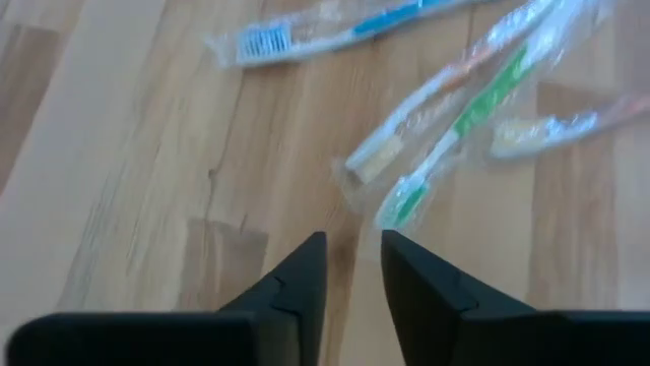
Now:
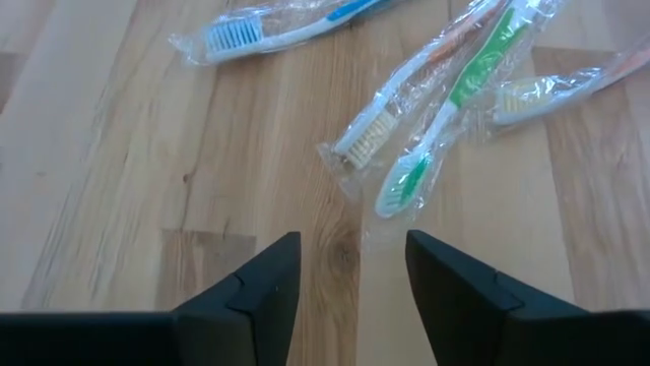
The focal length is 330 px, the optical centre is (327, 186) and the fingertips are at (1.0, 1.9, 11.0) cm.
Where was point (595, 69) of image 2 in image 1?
[592, 114]
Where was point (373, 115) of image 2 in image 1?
[382, 139]
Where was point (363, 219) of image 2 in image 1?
[362, 230]
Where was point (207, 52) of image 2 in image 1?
[238, 57]
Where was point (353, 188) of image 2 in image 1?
[357, 201]
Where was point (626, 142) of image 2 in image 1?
[602, 185]
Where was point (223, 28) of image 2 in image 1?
[255, 36]
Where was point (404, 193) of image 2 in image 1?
[400, 216]
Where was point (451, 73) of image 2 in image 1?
[459, 104]
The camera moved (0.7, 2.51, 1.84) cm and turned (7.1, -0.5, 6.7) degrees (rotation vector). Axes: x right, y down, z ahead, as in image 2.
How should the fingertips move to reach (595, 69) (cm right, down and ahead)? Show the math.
In image 1: (592, 114)
Lens distortion: small
Corrected for the turn = (592, 114) rotated by (-7.1, 0.5, -6.7) degrees = (582, 126)
Shift in y = 126 - 69 = 57 px
Pixels from centre = 126 - 186 = -60 px
Depth = (focal length × move down - pixels from centre × move ahead) / shift = (330 × 2.51 - (-60) × 1.84) / 57 = (828.3 - (-110.4)) / 57 = 938.7 / 57 = 16.5 cm
Right of the camera ≈ 13.6 cm
Down from the camera ≈ -5.9 cm
Offset = (right, down, depth) - fingertips = (13.6, -5.9, 16.5) - (1.0, 1.9, 11.0) = (12.6, -7.8, 5.5) cm
Is that point where the fingertips would close? no
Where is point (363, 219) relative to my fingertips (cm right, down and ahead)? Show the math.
In image 1: (362, 230)
Lens distortion: small
Corrected for the turn = (362, 230) rotated by (-7.1, 0.5, -6.7) degrees = (373, 268)
Shift in y = 268 - 219 = 49 px
Pixels from centre = 268 - 186 = 82 px
Depth = (focal length × move down - pixels from centre × move ahead) / shift = (330 × 2.51 - 82 × 1.84) / 49 = (828.3 - 150.88) / 49 = 677.42 / 49 = 13.8 cm
Right of the camera = (x - centre x) × depth / focal length = (363 - 327) × 13.8 / 330 = 1.5 cm
Down from the camera = (y - centre y) × depth / focal length = (219 - 186) × 13.8 / 330 = 1.4 cm
Offset = (right, down, depth) - fingertips = (1.5, 1.4, 13.8) - (1.0, 1.9, 11.0) = (0.5, -0.5, 2.8) cm
Is that point where the fingertips would close? no
